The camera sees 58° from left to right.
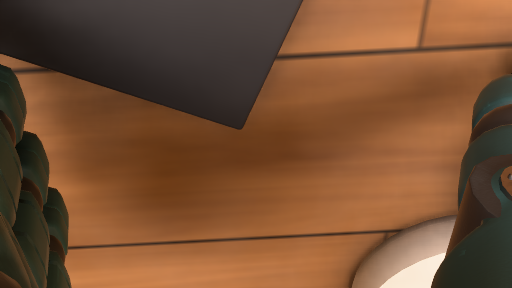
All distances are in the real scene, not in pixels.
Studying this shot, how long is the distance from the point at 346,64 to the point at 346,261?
5.56 inches

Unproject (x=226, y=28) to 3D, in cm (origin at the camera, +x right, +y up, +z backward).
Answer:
(-1.1, 4.4, -17.5)

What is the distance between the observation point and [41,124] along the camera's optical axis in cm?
23.0

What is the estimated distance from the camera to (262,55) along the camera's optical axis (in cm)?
18.2

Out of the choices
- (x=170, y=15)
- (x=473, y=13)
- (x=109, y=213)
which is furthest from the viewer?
(x=109, y=213)

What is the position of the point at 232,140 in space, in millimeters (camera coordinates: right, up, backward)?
(-12, 2, -240)

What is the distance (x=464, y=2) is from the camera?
0.656 ft

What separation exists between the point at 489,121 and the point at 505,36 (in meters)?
0.08

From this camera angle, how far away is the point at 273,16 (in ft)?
0.57

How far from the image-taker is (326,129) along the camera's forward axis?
23.7cm

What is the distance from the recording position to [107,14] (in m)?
0.17

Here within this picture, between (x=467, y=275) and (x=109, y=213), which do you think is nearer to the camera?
(x=467, y=275)

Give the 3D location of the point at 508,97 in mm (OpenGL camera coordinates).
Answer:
(84, 15, -154)

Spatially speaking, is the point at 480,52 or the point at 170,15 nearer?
the point at 170,15

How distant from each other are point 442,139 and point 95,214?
0.647 feet

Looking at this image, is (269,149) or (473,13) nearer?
(473,13)

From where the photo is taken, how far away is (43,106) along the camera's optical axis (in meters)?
0.22

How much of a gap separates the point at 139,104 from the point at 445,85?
14.9 cm

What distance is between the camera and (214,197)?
26.3cm

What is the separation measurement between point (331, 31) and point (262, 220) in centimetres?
12.1

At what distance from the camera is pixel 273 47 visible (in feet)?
0.59

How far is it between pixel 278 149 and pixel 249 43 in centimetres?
7.8

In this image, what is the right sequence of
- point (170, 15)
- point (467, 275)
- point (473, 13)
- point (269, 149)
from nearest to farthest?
point (467, 275) < point (170, 15) < point (473, 13) < point (269, 149)
